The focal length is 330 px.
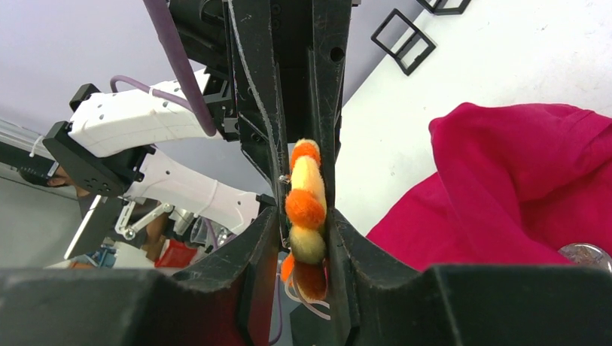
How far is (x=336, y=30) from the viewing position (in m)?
0.172

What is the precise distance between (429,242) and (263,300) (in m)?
0.373

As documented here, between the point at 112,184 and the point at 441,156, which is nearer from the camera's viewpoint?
the point at 441,156

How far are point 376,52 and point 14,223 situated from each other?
306.0cm

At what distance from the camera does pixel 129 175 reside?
0.441 meters

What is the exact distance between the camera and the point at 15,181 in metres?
2.651

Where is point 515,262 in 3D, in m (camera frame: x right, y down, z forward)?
(0.168, 0.072, 0.259)

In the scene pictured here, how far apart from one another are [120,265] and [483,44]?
9.359 feet

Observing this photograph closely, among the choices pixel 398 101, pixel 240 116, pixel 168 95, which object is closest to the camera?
pixel 240 116

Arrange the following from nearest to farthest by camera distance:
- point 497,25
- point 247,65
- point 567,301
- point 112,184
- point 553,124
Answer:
point 567,301
point 247,65
point 553,124
point 112,184
point 497,25

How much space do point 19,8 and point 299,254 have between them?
75.4 cm

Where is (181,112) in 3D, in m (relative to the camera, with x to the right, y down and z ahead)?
(-0.127, -0.062, 0.333)

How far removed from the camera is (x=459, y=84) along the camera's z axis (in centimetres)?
49.0

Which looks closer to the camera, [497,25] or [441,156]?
[441,156]

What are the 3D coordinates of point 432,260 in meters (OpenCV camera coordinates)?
(0.158, 0.110, 0.406)

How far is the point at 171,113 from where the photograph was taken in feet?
1.110

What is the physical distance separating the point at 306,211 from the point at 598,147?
0.314 metres

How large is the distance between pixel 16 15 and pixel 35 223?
8.716ft

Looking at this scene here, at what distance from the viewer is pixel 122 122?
0.360 m

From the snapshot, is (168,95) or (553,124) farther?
(168,95)

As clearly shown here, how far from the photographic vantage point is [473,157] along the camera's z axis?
11.64 inches

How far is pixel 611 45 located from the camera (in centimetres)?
33.5

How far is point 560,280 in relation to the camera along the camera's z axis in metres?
0.033
